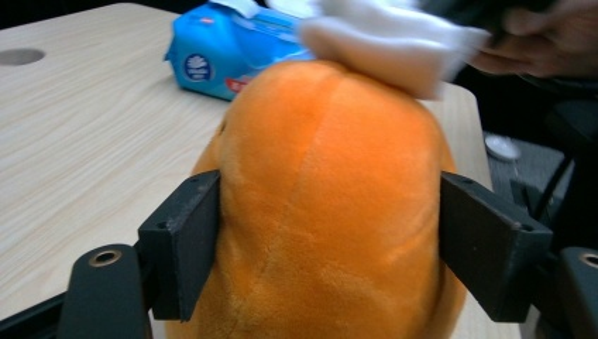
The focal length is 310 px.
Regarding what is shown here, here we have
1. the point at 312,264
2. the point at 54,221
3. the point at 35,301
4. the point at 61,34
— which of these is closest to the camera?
the point at 312,264

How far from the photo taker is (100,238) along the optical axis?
0.188 meters

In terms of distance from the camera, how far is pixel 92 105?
11.43 inches

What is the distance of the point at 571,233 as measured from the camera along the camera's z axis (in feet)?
1.205

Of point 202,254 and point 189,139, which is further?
point 189,139

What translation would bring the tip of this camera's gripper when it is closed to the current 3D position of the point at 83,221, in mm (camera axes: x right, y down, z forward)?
(-147, 25, 81)

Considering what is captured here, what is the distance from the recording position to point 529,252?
6.6cm

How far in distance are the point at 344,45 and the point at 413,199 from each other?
0.044 m

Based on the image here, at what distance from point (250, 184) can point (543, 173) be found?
1.775m

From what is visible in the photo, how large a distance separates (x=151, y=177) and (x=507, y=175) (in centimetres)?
155.8

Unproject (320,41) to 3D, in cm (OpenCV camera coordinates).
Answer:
(0.6, -3.5, 8.3)

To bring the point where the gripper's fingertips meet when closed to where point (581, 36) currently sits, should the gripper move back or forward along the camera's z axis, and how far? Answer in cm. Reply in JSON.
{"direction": "forward", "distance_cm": 4.9}

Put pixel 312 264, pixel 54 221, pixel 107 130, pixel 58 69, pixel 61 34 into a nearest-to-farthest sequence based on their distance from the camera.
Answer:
pixel 312 264 < pixel 54 221 < pixel 107 130 < pixel 58 69 < pixel 61 34

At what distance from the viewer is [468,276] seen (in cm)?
7.9

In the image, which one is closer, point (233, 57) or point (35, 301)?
point (35, 301)

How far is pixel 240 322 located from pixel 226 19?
29.3cm

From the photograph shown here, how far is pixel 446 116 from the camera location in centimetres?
35.8

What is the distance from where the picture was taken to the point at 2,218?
19.0cm

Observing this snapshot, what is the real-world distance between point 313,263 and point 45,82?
1.214ft

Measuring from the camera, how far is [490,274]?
2.82 inches

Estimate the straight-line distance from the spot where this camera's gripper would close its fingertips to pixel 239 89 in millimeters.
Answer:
219

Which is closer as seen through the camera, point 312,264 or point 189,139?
point 312,264

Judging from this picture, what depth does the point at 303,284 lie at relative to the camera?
7.3cm

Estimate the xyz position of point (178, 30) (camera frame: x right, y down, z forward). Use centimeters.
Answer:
(-11.6, -13.4, 29.3)

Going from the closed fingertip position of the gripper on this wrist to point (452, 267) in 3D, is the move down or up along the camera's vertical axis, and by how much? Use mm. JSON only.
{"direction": "down", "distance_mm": 20}

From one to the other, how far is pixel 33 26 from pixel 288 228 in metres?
0.531

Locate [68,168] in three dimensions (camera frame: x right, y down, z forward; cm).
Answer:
(-17.2, -0.1, 22.6)
